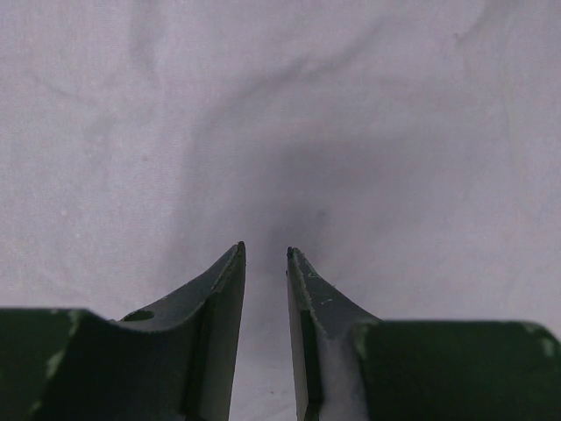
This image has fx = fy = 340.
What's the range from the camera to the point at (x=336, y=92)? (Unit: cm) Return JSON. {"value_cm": 19.7}
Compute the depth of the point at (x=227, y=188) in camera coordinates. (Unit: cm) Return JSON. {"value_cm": 18.9}
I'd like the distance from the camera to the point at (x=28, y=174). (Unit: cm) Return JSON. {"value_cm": 16.4}
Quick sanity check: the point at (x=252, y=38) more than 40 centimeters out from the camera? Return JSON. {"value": false}
